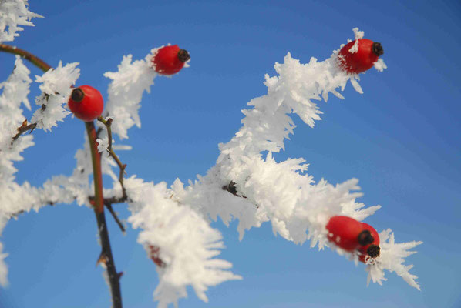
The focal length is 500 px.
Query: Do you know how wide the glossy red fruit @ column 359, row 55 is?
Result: The glossy red fruit @ column 359, row 55 measures 1.2 cm across.
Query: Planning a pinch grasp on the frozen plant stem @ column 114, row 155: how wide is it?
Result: The real width of the frozen plant stem @ column 114, row 155 is roughly 0.2 cm.
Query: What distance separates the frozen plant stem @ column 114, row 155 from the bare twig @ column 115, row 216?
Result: From the frozen plant stem @ column 114, row 155 to the bare twig @ column 115, row 216 it is 2.2 cm.
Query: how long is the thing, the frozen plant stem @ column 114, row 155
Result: The longest side of the frozen plant stem @ column 114, row 155 is approximately 3.0 cm.
